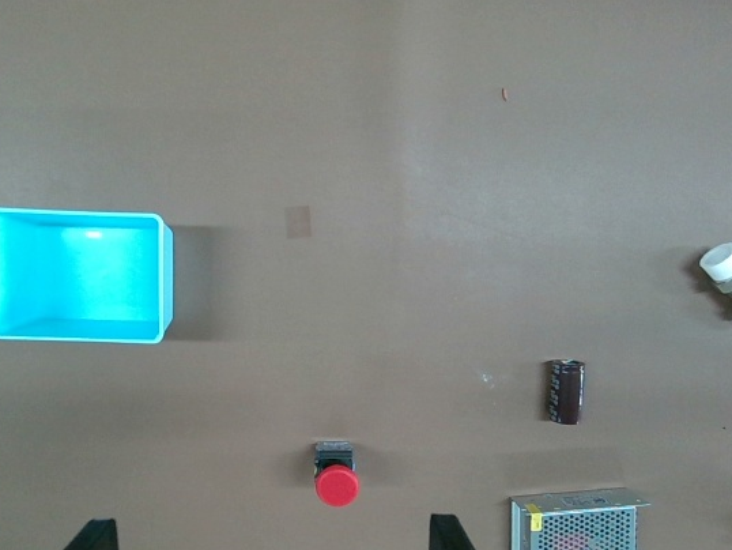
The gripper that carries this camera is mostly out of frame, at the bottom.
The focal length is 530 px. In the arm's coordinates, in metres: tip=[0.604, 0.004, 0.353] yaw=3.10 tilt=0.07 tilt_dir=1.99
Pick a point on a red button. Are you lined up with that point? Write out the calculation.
Red button: at (338, 486)
Where the gripper would land: (288, 337)
Gap right in the picture: about 0.042 m
Gap up in the picture: about -0.127 m
Picture right, in the arm's axes = (cos(yaw), sin(yaw)) = (cos(3.10), sin(3.10)) = (-0.999, 0.042)
Picture up, in the arm's axes = (-sin(yaw), cos(yaw)) = (-0.042, -0.999)
Move = gap right * picture right + gap up * picture up = 0.042 * (-0.999, 0.042) + (-0.127) * (-0.042, -0.999) = (-0.037, 0.129) m
New position = tip + move = (0.604, 0.004) + (-0.037, 0.129) = (0.567, 0.133) m
Length of the move = sqrt((-0.037)^2 + 0.129^2) = 0.134 m
Lined up (within 0.02 m)? 0.134 >= 0.02, so no
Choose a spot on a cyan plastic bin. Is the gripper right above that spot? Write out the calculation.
Cyan plastic bin: at (75, 275)
Where the gripper would land: (288, 337)
Gap right in the picture: about -0.206 m
Gap up in the picture: about 0.066 m
Picture right, in the arm's axes = (cos(yaw), sin(yaw)) = (cos(3.10), sin(3.10)) = (-0.999, 0.042)
Picture up, in the arm's axes = (-sin(yaw), cos(yaw)) = (-0.042, -0.999)
Move = gap right * picture right + gap up * picture up = -0.206 * (-0.999, 0.042) + 0.066 * (-0.042, -0.999) = (0.203, -0.075) m
New position = tip + move = (0.604, 0.004) + (0.203, -0.075) = (0.807, -0.071) m
Length of the move = sqrt(0.203^2 + (-0.075)^2) = 0.216 m
Lined up (within 0.02 m)? 0.216 >= 0.02, so no
